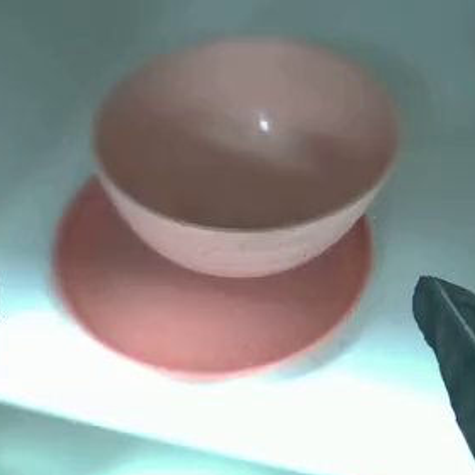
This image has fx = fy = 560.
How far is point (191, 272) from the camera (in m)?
0.330
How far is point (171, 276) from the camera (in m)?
0.334
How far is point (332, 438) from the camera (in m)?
0.286
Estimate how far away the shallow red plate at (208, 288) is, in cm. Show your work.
Actual span ≈ 17.6 cm
Opposite edges: (54, 266), (354, 309)
Apparent span = sqrt((354 - 54)^2 + (309 - 266)^2) = 303 px
Depth = focal length * actual span / apparent span = 560 * 17.6 / 303 = 32.5 cm
